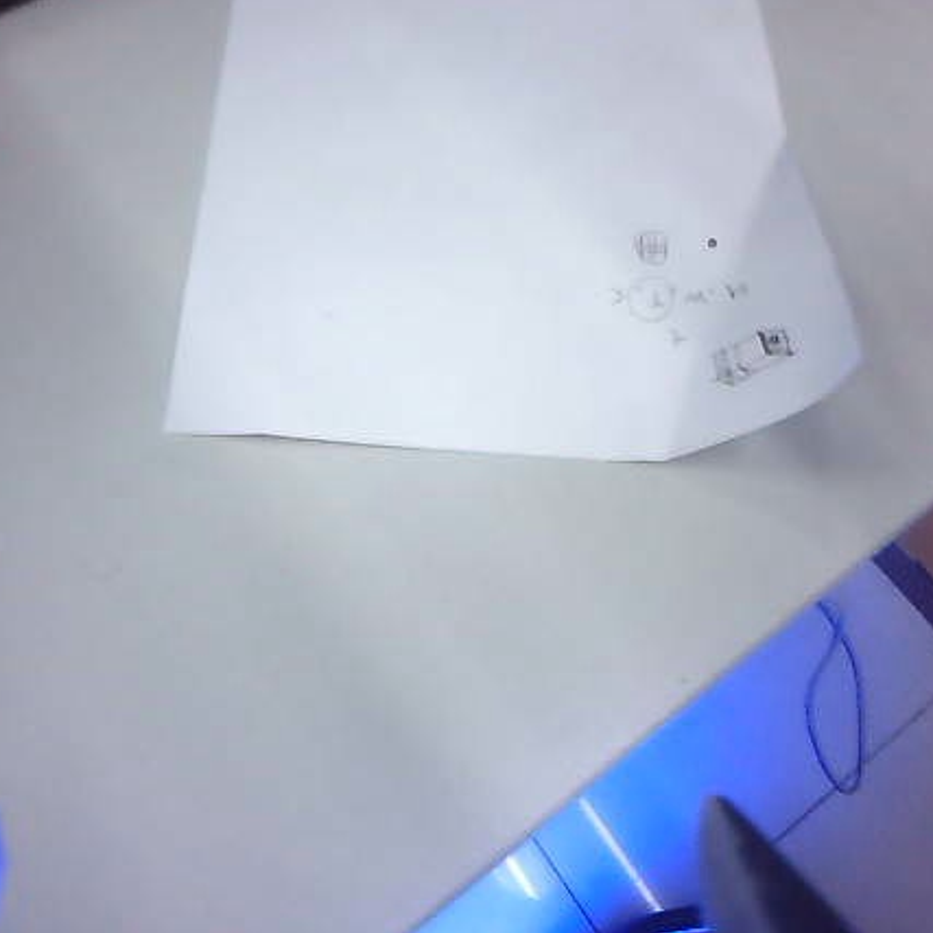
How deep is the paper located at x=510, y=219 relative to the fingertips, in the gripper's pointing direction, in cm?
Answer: The paper lies ahead of the gripper tips, along the gripper axis, by 26 cm.
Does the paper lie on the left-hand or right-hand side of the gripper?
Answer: Relative to my fingers, the paper is on my right.
